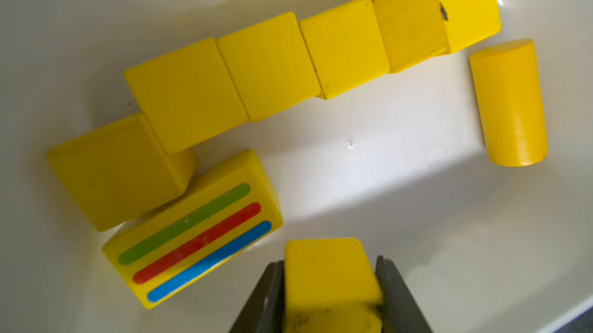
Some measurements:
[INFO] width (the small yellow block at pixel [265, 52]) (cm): 2.9
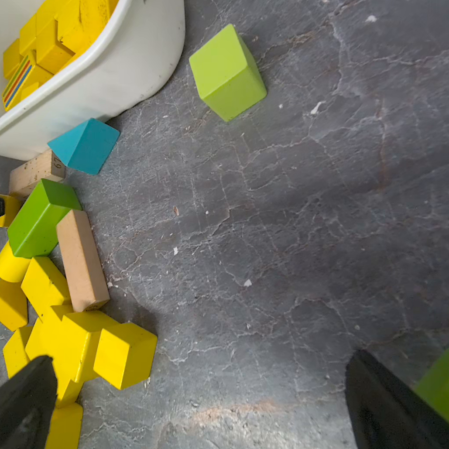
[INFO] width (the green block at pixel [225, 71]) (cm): 3.3
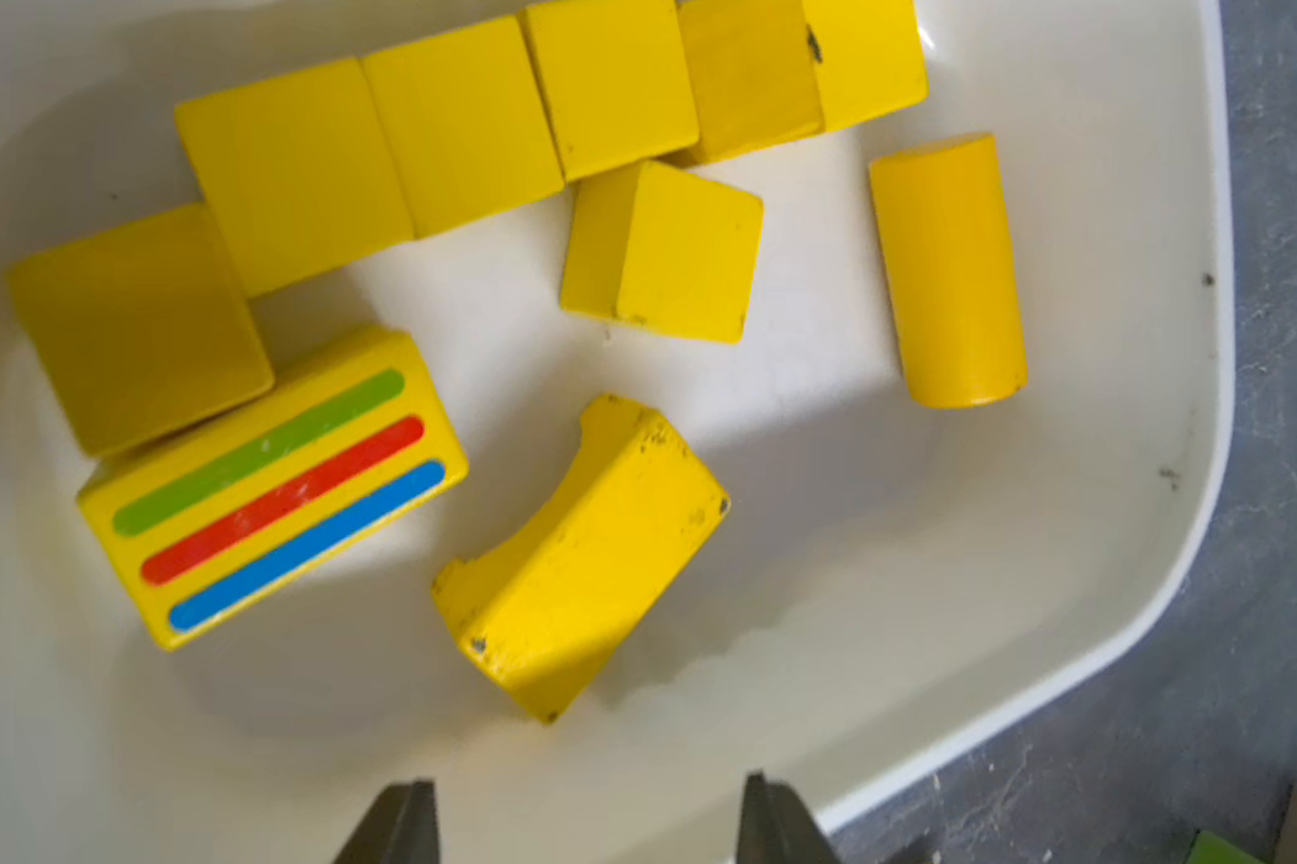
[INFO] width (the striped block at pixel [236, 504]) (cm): 2.8
